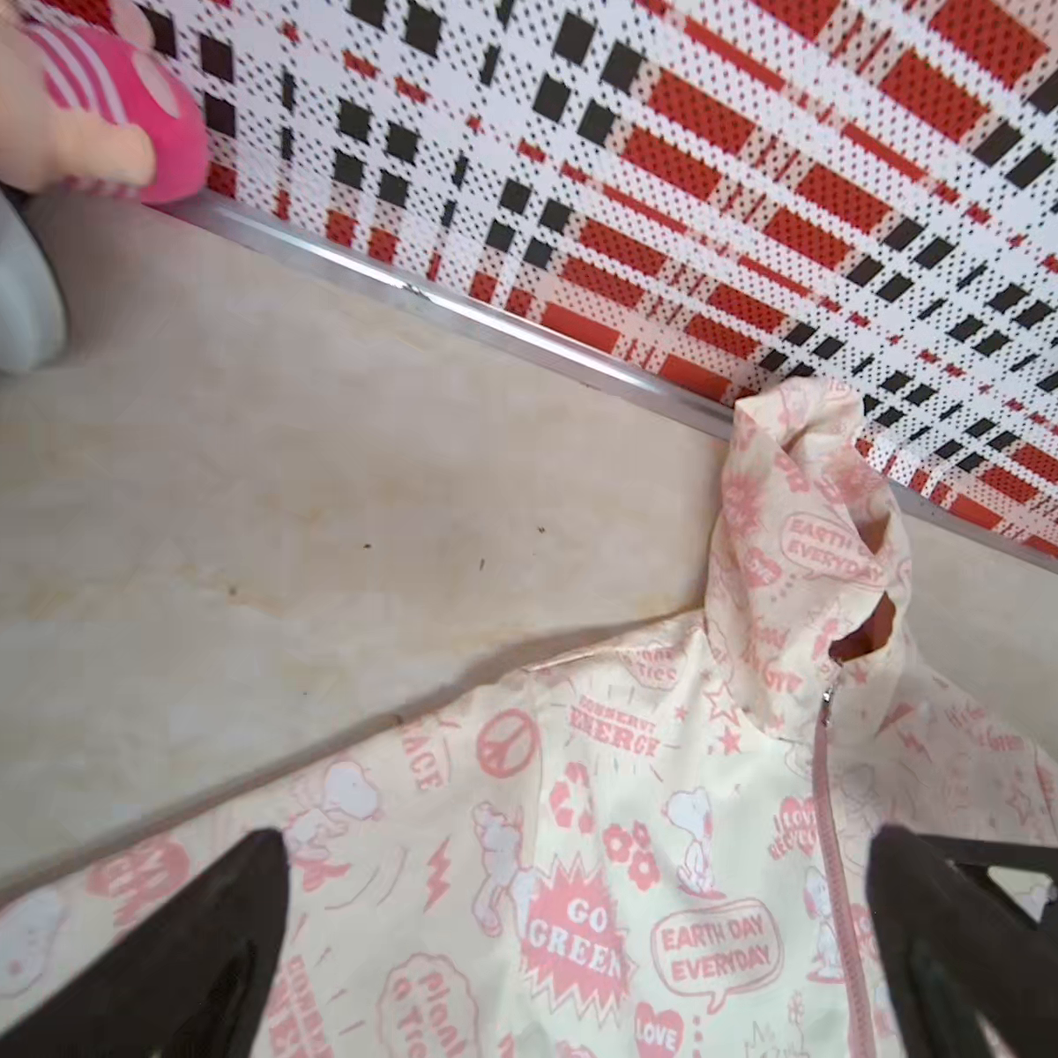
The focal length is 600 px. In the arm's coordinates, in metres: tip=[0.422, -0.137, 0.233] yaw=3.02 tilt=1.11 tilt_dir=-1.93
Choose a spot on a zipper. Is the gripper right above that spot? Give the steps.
Zipper: at (860, 1004)
Spot straight below the gripper: (368, 913)
Gap right in the picture ≈ 0.268 m
Gap up in the picture ≈ -0.038 m
Picture right, in the arm's axes = (cos(yaw), sin(yaw)) = (cos(3.02), sin(3.02)) = (-0.993, 0.121)
Picture up, in the arm's axes = (-sin(yaw), cos(yaw)) = (-0.121, -0.993)
Move = gap right × picture right + gap up × picture up = 0.268 × (-0.993, 0.121) + (-0.038) × (-0.121, -0.993) = (-0.262, 0.070) m
Goal = tip + move = (0.422, -0.137) + (-0.262, 0.070) = (0.160, -0.067) m
Distance to move = √((-0.262)² + 0.070²) = 0.271 m
Lined up (within 0.02 m)? 0.271 ≥ 0.02, so no
